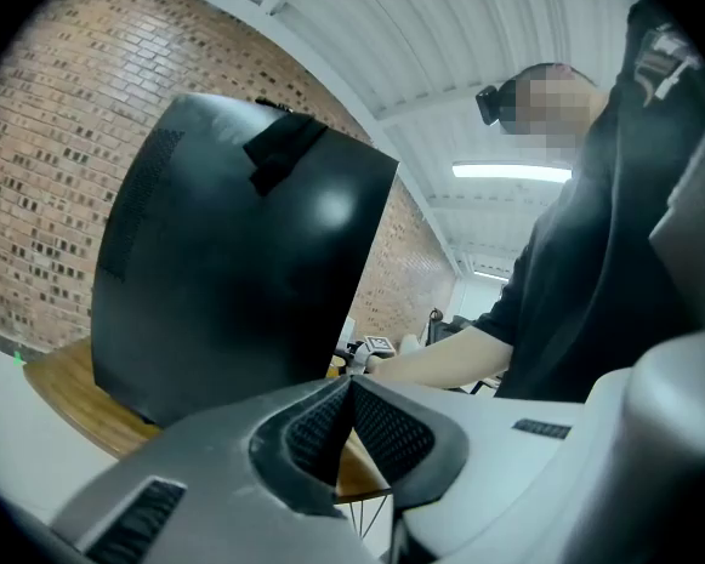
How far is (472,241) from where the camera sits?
12.677 feet

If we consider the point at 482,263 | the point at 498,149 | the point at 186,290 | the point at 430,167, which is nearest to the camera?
the point at 186,290

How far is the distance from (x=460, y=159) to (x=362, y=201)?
265.7cm

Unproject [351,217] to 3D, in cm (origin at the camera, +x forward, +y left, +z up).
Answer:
(21.8, 0.1, 7.9)

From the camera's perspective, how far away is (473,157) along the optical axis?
1785 millimetres

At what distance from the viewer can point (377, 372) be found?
0.37 metres

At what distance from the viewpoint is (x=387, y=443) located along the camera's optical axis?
71mm

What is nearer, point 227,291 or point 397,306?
point 227,291

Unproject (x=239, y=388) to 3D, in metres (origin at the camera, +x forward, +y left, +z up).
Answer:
(0.187, 0.139, -0.134)

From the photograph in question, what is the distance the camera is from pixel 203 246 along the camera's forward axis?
169 mm

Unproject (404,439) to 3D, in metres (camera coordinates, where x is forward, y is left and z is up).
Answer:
(0.063, -0.023, -0.067)

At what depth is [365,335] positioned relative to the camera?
2.37 metres

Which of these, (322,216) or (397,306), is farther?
(397,306)

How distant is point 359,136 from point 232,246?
1.93 meters

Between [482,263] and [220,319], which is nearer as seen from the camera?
[220,319]

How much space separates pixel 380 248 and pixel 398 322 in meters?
1.45

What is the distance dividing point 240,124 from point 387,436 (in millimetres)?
331

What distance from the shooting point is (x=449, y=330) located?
1728mm

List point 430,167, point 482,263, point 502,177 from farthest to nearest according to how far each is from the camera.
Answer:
point 482,263 → point 430,167 → point 502,177

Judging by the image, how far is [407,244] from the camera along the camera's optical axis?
2.61 metres

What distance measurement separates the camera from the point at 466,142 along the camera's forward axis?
1.63m

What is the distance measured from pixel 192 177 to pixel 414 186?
278.1 cm

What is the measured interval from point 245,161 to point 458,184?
3149 millimetres
